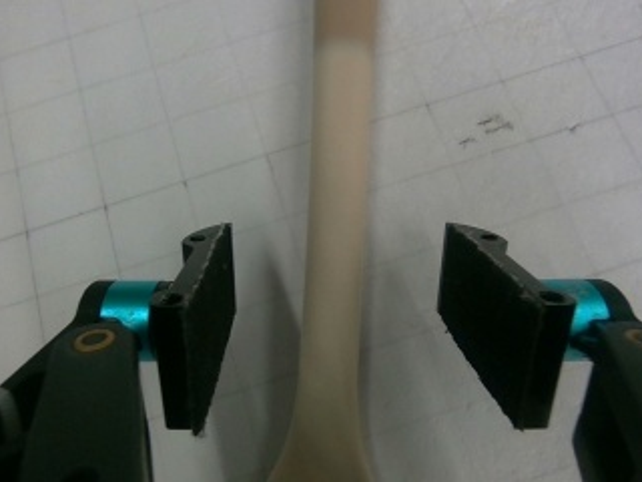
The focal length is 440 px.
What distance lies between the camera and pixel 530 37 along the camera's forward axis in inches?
4.94

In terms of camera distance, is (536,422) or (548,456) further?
(548,456)

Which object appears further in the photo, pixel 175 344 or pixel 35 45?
pixel 35 45

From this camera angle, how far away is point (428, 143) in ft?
0.387

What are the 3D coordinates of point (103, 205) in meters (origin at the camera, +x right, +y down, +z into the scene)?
(-0.060, -0.010, 0.115)

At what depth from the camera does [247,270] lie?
0.110 metres

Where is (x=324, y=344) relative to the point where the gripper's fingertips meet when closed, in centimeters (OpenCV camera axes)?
(-0.1, 1.2, -2.4)

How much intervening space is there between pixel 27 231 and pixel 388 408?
10.6 cm

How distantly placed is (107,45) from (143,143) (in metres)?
0.036

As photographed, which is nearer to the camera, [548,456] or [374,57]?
[548,456]

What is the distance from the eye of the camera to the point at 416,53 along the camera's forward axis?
0.124 m

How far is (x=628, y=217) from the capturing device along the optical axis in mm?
113

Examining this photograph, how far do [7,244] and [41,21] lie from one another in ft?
0.232

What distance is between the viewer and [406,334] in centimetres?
10.6

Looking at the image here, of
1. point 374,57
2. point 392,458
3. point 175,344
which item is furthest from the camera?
point 374,57

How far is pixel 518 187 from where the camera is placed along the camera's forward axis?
0.115 m

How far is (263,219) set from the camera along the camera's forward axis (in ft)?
0.371

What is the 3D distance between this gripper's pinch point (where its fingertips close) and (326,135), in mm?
36

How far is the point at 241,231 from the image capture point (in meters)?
0.112

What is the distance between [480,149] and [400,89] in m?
0.027

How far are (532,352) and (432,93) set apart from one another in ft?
0.265

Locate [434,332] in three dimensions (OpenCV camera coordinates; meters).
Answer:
(0.027, 0.022, 0.106)

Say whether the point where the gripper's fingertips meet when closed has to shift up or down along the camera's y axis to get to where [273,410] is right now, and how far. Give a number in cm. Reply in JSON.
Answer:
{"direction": "down", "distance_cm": 3.2}

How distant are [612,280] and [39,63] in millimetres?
169

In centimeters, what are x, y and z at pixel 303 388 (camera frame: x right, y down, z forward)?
(-0.4, 3.0, 8.8)

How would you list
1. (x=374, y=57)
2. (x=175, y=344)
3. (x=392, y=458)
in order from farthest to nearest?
(x=374, y=57) > (x=392, y=458) > (x=175, y=344)

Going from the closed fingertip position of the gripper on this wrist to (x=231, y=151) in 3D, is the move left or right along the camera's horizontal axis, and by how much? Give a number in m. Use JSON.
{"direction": "left", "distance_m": 0.026}
